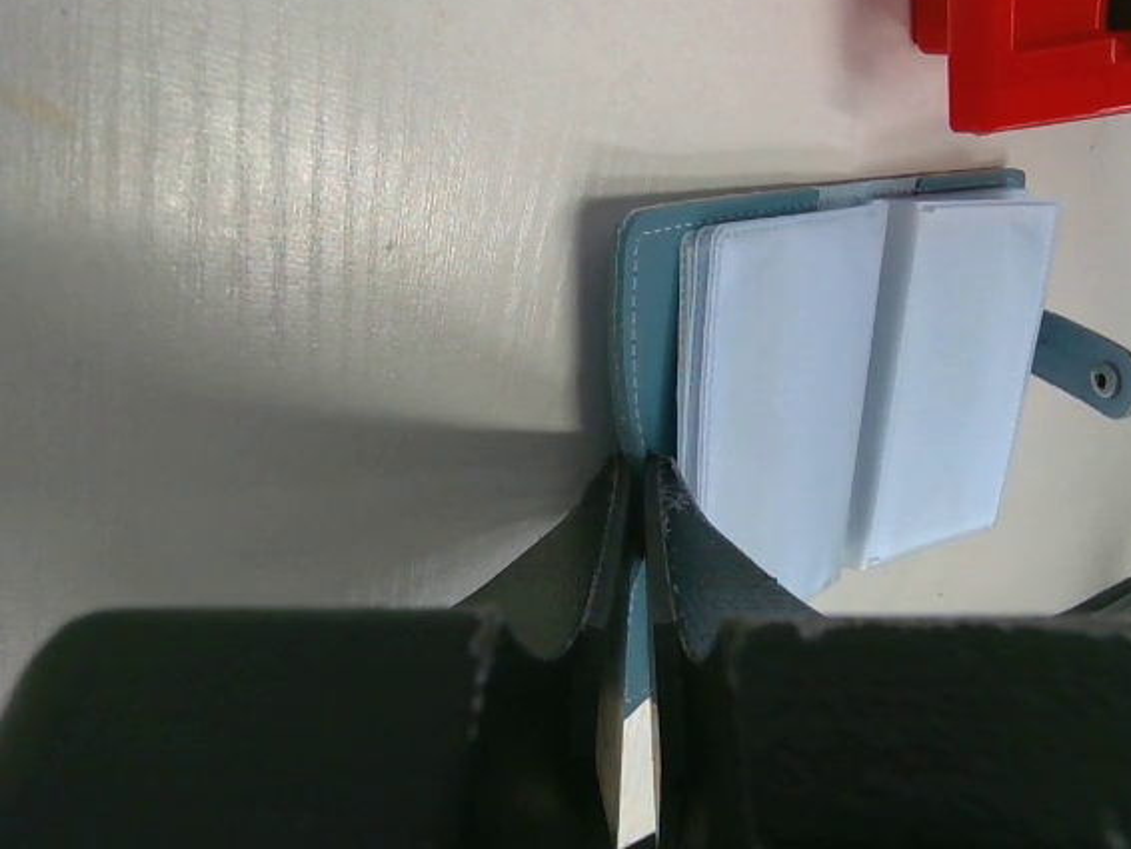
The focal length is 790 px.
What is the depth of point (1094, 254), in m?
0.240
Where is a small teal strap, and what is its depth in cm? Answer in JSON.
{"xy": [1086, 364], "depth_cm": 19.3}
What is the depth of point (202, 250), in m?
0.088
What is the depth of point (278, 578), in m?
0.105
